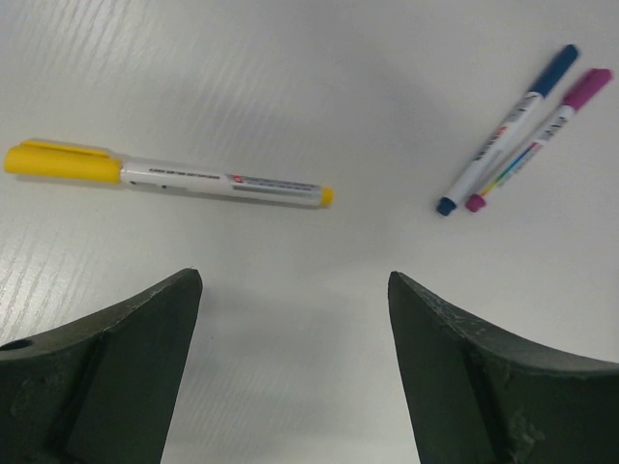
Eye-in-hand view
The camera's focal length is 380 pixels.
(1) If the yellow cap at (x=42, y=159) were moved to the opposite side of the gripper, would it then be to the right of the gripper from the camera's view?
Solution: Yes
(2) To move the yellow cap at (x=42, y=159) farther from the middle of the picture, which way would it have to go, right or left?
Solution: Left
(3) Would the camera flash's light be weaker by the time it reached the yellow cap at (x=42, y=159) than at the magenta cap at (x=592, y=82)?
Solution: No
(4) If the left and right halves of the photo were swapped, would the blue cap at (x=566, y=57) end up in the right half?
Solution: No
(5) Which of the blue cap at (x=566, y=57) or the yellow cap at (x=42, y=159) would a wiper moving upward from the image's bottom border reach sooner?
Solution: The yellow cap
